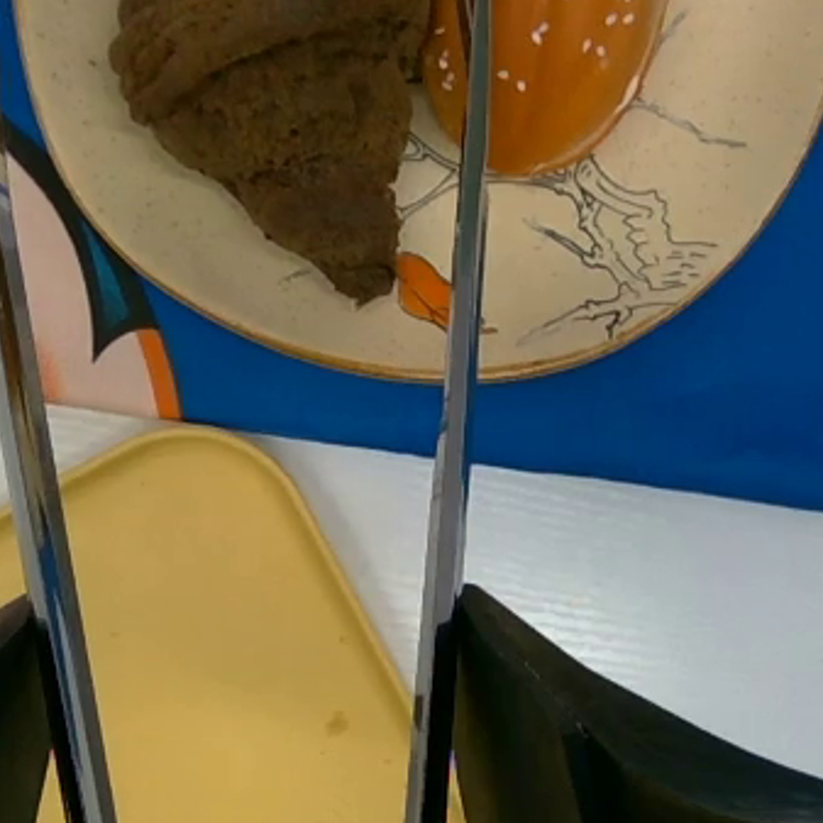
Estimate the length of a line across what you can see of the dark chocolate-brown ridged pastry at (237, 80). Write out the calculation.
True size ≈ 6.4 cm
Edge pixels: (114, 64), (409, 103)
Size in the image = √((409 - 114)² + (103 - 64)²) = 298 px
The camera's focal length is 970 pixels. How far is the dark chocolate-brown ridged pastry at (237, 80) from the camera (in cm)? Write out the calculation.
Distance from the camera = focal length × true size / size in the image = 970 × 6.4 / 298 = 20.8 cm
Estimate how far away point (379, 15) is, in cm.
19.9
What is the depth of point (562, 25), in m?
0.20
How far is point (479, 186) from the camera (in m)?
0.24
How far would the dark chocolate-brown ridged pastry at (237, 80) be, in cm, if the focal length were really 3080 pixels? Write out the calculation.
Distance from the camera = focal length × true size / size in the image = 3080 × 6.4 / 298 = 66.1 cm
